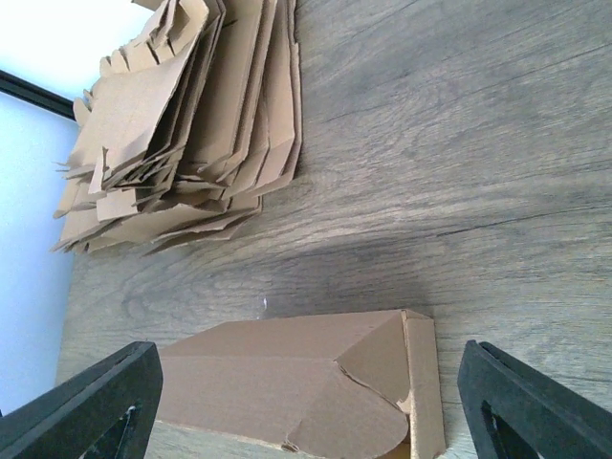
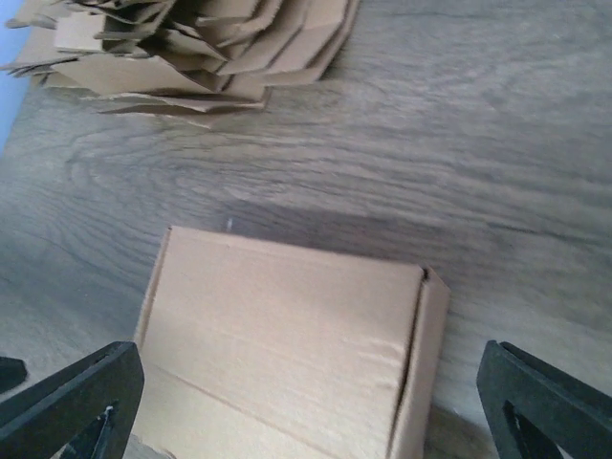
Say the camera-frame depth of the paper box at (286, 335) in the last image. It's roughly 19.3 centimeters from the lens.
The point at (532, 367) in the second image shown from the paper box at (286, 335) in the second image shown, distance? Estimated: 13.2 centimeters.
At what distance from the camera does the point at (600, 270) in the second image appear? The point at (600, 270) in the second image sits about 17.7 centimeters away.
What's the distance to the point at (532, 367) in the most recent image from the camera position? Somewhere near 7.5 centimeters.
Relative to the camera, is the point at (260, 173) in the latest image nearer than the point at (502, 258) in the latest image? No.
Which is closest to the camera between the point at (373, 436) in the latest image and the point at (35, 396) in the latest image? The nearer one is the point at (35, 396) in the latest image.
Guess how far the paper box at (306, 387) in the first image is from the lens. I'd say 16.1 centimeters.
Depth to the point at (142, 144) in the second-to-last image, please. Around 37.8 centimeters.
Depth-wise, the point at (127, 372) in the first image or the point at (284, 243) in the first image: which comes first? The point at (127, 372) in the first image is the nearer one.
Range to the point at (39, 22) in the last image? Somewhere near 46.1 centimeters.
